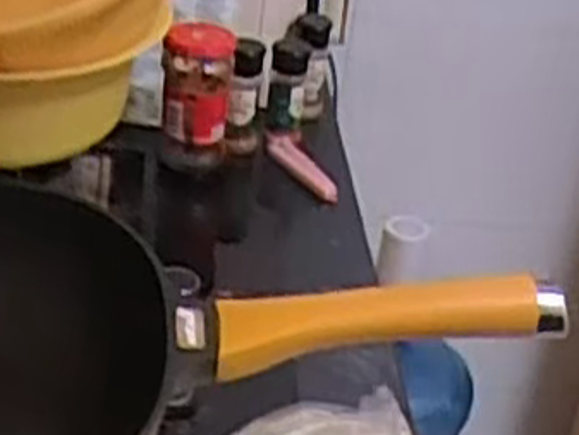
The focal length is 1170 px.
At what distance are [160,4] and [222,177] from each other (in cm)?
21.4

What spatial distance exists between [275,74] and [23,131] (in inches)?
12.20

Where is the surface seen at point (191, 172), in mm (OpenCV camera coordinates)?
(-91, -42, 1087)

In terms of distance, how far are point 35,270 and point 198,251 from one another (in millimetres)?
431

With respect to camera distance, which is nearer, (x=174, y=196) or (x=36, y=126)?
(x=36, y=126)

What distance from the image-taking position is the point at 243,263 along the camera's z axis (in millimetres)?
1126

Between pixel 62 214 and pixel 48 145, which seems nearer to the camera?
pixel 62 214

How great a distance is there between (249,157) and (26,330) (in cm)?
46.5

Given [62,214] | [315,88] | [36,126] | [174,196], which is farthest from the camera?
[315,88]

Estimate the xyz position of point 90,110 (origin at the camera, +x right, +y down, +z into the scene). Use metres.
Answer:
(-0.157, -0.084, 0.915)

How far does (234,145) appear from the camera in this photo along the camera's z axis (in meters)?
1.126

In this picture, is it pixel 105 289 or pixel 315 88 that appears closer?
pixel 105 289

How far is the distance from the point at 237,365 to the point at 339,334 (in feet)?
0.178

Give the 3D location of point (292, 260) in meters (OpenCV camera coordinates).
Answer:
(0.003, 0.041, 1.108)

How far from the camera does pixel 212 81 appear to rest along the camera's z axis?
103.5 cm

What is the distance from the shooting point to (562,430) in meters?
1.790

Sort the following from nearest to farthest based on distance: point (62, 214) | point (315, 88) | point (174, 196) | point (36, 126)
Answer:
1. point (62, 214)
2. point (36, 126)
3. point (174, 196)
4. point (315, 88)

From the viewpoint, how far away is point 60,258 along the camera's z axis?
0.697m

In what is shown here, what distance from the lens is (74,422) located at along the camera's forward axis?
71.0 cm

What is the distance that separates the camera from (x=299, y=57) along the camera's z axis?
3.885 ft

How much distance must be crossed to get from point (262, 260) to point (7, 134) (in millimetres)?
295

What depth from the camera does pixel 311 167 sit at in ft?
3.737

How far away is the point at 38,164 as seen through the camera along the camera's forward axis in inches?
38.24
